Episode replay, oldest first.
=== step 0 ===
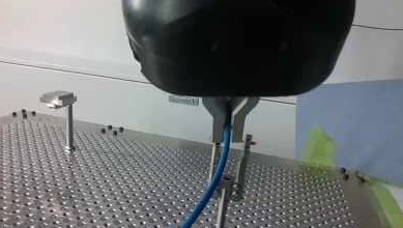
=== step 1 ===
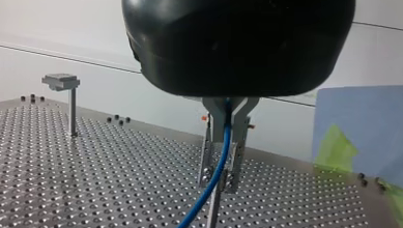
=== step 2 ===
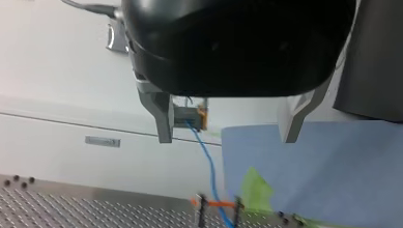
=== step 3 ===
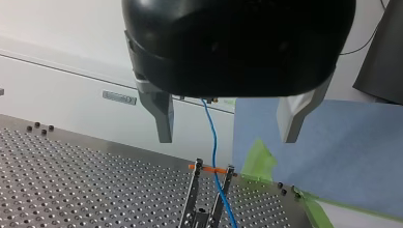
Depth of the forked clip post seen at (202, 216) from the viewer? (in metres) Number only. 0.263
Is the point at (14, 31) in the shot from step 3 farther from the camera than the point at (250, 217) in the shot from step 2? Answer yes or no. yes
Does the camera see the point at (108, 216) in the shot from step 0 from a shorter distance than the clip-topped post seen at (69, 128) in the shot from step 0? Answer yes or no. yes
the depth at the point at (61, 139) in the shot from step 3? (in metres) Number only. 0.622
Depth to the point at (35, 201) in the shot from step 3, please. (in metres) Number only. 0.418
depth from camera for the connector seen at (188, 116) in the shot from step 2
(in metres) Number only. 0.419
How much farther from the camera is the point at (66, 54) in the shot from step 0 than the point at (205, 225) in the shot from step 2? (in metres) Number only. 0.976
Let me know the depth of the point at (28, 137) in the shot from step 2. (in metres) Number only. 1.050
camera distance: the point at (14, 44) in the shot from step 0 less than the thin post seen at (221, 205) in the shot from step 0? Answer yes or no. no
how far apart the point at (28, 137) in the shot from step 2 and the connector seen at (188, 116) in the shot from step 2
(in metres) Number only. 0.846
